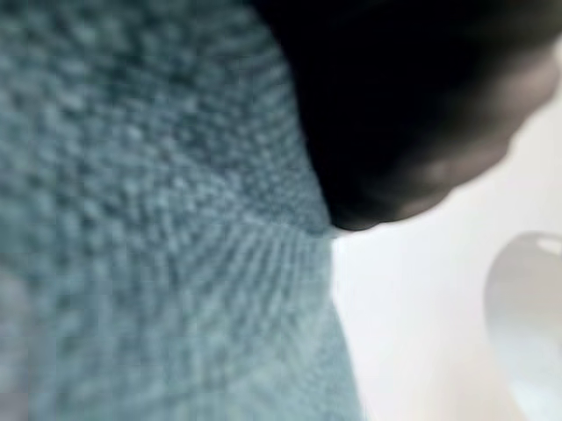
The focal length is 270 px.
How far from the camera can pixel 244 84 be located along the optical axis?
0.065m

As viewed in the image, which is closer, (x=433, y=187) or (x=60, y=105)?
(x=60, y=105)

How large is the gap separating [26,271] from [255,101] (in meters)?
0.059

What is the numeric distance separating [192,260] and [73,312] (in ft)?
0.094

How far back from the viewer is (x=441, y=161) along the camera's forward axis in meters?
0.061

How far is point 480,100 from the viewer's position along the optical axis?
0.050 m

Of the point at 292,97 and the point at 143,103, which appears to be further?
the point at 292,97

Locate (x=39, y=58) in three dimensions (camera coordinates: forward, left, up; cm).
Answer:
(3.9, 3.5, 2.4)

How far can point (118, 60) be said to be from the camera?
0.044 meters

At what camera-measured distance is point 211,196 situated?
7.2 centimetres

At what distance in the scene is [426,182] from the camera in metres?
0.066

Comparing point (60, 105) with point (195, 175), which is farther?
point (195, 175)

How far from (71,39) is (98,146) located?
15mm

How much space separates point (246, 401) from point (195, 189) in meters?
0.062

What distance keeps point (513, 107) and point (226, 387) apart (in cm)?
8.2

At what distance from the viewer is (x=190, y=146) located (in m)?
0.063

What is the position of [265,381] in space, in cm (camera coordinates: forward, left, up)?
(8.6, 0.7, -4.8)

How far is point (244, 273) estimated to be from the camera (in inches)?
2.99

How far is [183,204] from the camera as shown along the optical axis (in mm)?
65

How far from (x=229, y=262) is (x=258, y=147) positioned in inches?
1.27

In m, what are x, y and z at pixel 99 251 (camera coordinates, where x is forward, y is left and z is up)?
(0.047, 0.032, -0.004)
